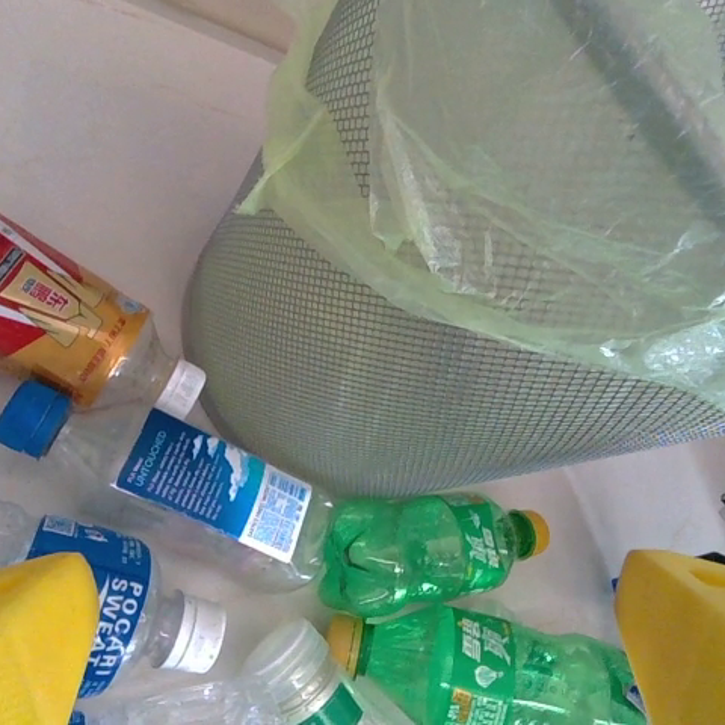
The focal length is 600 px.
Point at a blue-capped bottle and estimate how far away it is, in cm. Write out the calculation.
Location: (148, 472)
Endpoints: (8, 405), (321, 558)
Apparent size = √((321 - 8)² + (558 - 405)²) = 348 px
True size ≈ 16.1 cm
Depth = focal length × true size / apparent size = 600 × 16.1 / 348 = 27.8 cm
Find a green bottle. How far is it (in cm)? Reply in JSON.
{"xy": [453, 665], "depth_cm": 29.8}
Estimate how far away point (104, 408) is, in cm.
27.6
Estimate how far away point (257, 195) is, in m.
0.21
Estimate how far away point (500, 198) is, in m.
0.13
